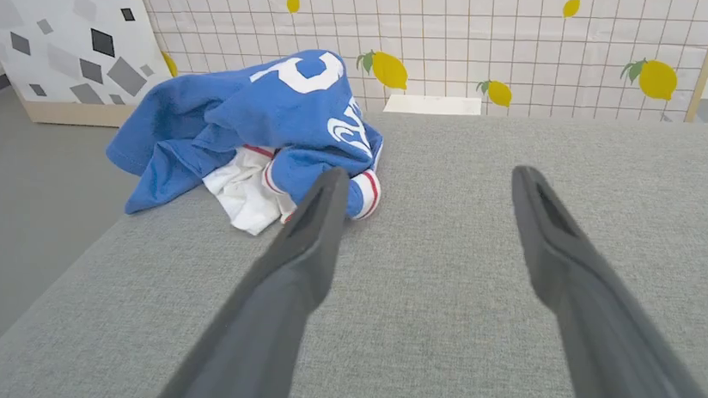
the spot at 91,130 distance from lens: 51.2 inches
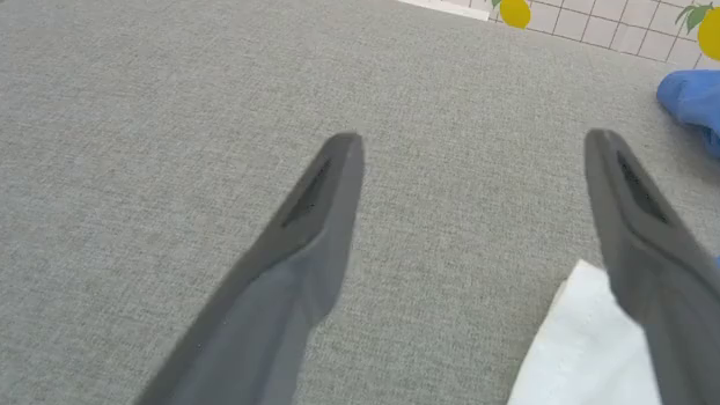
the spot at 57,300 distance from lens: 8.3 inches
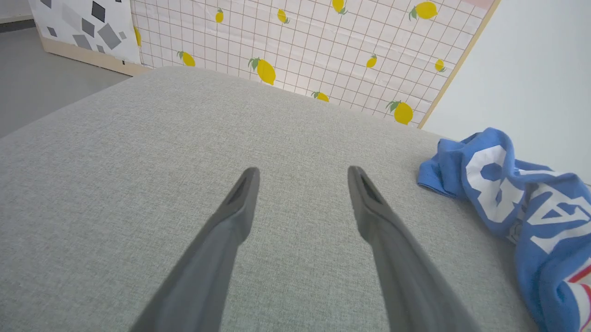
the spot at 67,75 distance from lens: 36.7 inches
